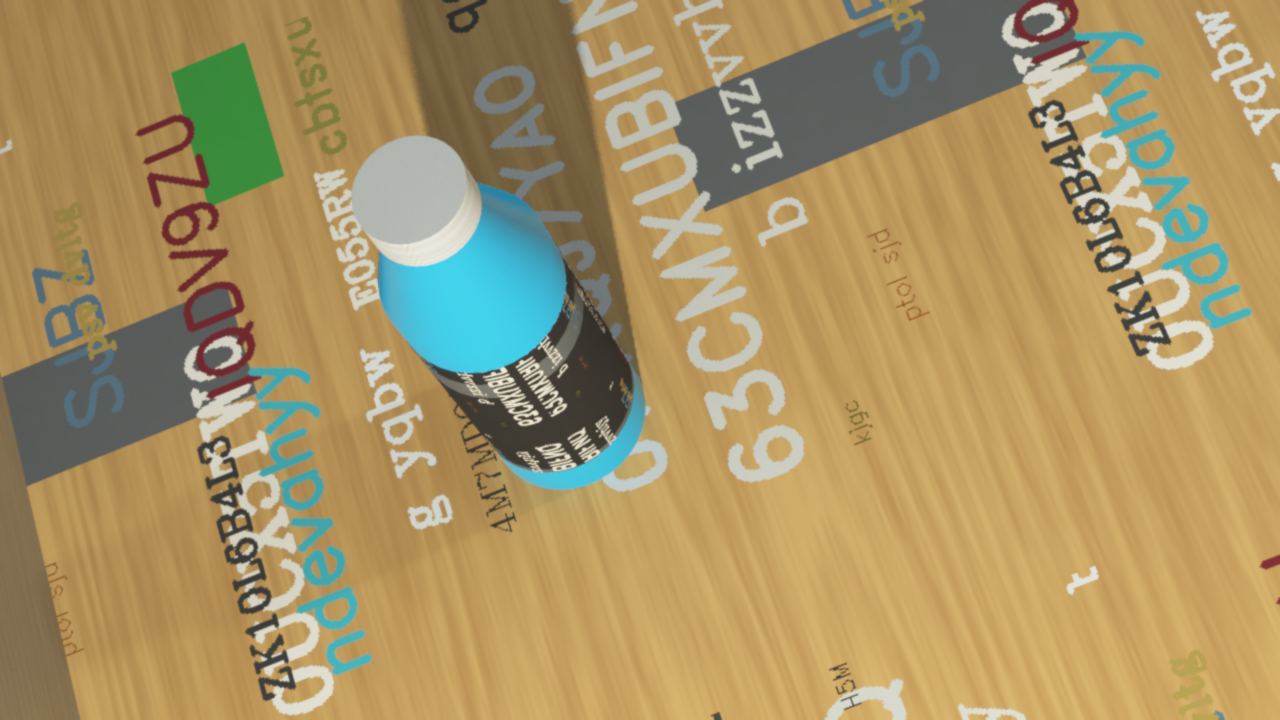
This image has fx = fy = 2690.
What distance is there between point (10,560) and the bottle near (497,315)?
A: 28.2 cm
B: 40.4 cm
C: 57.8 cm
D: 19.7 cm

D

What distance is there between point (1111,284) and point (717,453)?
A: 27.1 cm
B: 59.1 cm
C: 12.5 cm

C

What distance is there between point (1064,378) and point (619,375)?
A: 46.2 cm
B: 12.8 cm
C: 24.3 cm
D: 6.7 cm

B

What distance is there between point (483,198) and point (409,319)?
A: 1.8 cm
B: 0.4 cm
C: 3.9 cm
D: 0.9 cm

C

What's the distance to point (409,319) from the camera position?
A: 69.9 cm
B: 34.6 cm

A

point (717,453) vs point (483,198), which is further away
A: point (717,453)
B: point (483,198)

A

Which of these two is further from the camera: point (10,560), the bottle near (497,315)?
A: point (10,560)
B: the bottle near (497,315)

A

